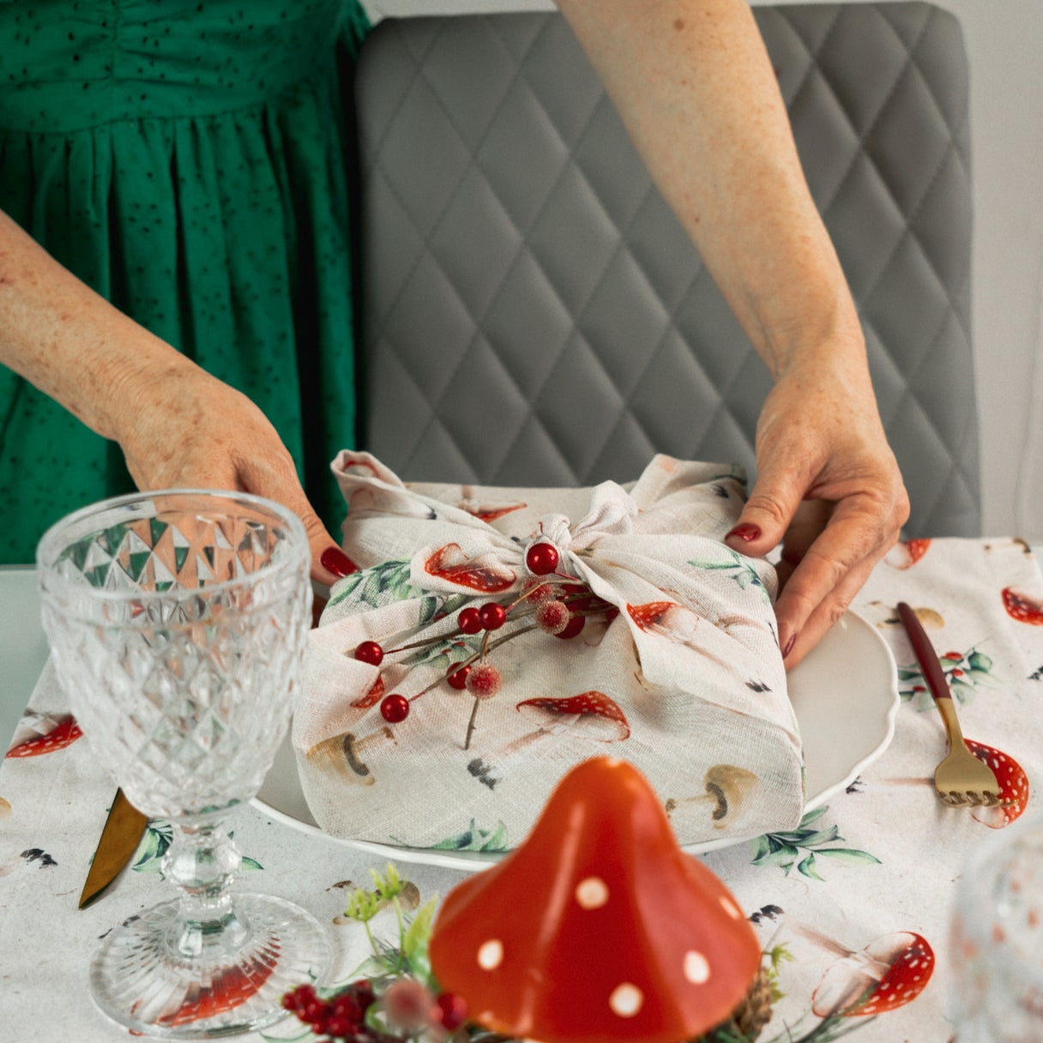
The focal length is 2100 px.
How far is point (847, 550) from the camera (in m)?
0.885
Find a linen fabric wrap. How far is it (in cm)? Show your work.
Position in the image: (554, 694)
Opposite edges: (303, 671), (777, 652)
Size in pixels = sqrt((777 - 303)^2 + (671 - 652)^2) = 474 px
Physical size ≈ 17.1 cm
Distance = focal length * physical size / size in pixels = 2100 * 17.1 / 474 = 75.8 cm
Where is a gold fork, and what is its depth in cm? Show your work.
Position in the image: (960, 759)
Opposite edges: (906, 602), (977, 805)
Size in pixels = sqrt((977 - 906)^2 + (805 - 602)^2) = 215 px
Physical size ≈ 8.4 cm
Distance = focal length * physical size / size in pixels = 2100 * 8.4 / 215 = 82.0 cm
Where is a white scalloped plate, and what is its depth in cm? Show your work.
Position in the image: (819, 702)
Opposite edges: (252, 804), (898, 702)
Size in pixels = sqrt((898 - 252)^2 + (804 - 702)^2) = 654 px
Physical size ≈ 25.5 cm
Distance = focal length * physical size / size in pixels = 2100 * 25.5 / 654 = 81.9 cm
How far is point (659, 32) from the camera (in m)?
1.081
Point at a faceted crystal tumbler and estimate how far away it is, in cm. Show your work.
Position in the image: (185, 735)
Opposite edges: (166, 494), (214, 1033)
Size in pixels = sqrt((214 - 166)^2 + (1033 - 494)^2) = 541 px
Physical size ≈ 18.0 cm
Distance = focal length * physical size / size in pixels = 2100 * 18.0 / 541 = 69.9 cm
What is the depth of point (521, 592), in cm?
78.3
